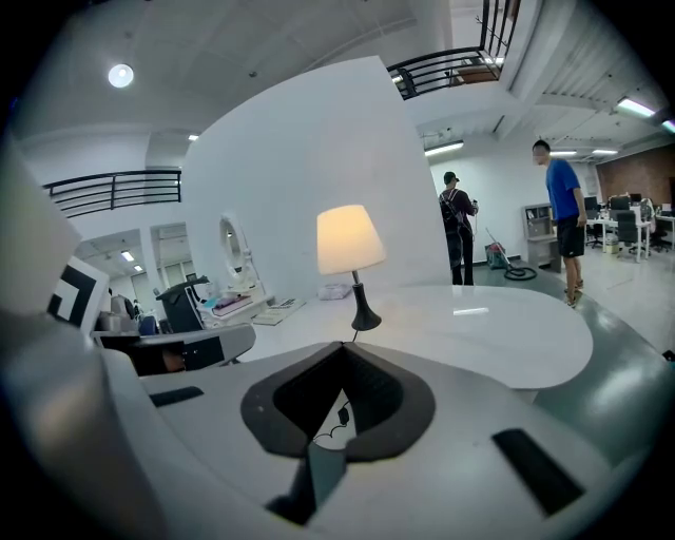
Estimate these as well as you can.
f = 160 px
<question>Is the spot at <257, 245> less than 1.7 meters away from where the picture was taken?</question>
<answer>yes</answer>
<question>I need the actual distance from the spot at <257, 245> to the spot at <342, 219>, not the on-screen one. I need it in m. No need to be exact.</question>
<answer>1.08</answer>
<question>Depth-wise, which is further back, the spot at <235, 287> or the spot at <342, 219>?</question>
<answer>spot at <235, 287></answer>
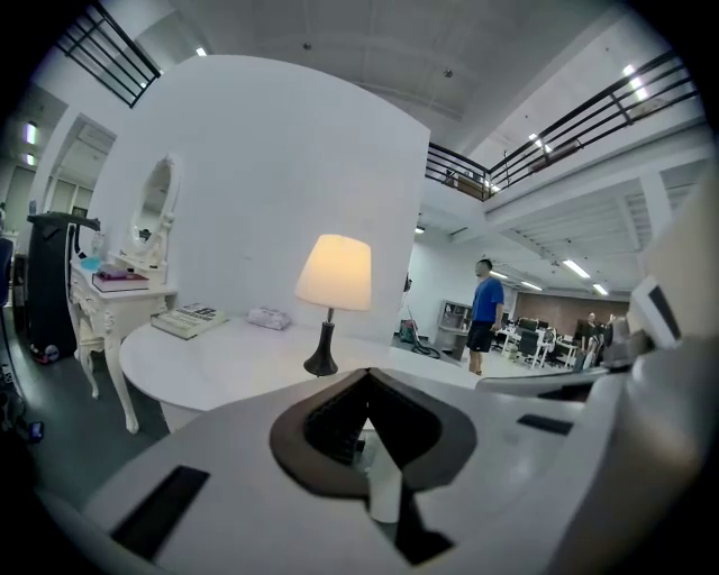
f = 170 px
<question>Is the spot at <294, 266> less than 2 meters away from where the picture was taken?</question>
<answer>yes</answer>
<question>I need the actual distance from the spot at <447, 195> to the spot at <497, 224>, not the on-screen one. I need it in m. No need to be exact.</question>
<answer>0.92</answer>
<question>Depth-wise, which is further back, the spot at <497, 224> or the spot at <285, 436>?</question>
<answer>spot at <497, 224></answer>
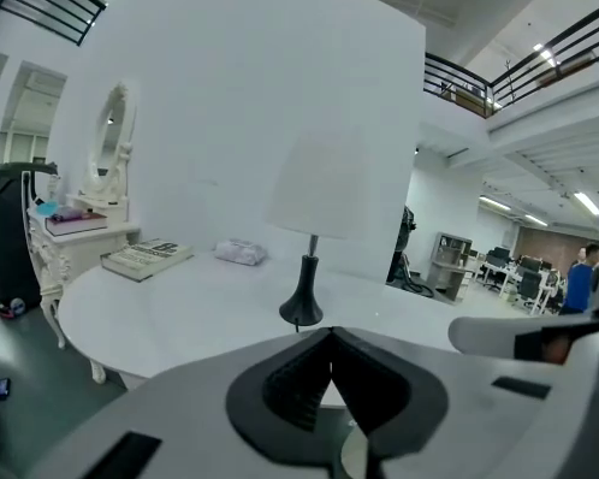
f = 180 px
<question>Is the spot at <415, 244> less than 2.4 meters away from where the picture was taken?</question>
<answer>no</answer>
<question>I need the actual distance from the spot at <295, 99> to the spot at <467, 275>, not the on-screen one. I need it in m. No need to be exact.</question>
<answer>4.20</answer>
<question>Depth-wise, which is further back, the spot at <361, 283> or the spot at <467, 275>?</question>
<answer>spot at <467, 275></answer>
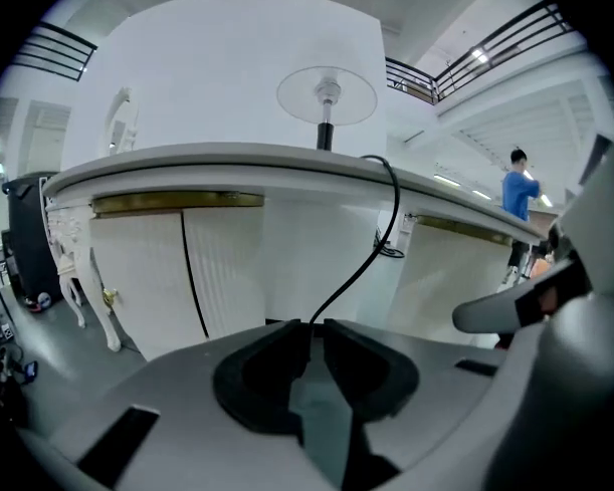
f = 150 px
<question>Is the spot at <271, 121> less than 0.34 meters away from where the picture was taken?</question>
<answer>no</answer>
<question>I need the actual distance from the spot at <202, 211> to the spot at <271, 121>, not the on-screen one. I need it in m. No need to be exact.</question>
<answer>0.59</answer>
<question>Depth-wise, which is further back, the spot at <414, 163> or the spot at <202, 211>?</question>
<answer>spot at <414, 163></answer>
